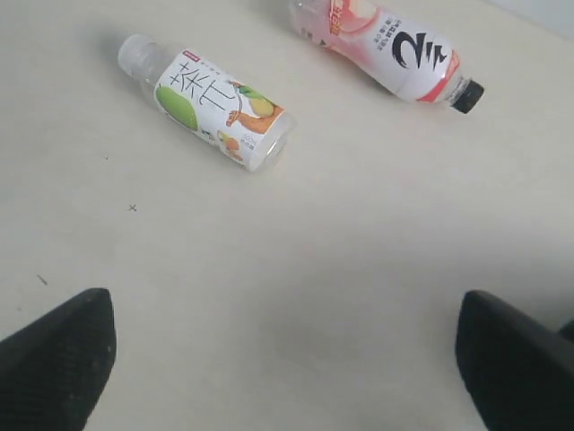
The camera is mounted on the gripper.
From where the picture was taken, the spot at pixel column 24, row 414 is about 8.2 centimetres away.
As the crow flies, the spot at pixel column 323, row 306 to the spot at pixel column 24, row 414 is 36.3 centimetres.
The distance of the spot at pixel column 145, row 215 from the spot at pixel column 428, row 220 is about 28.5 centimetres.
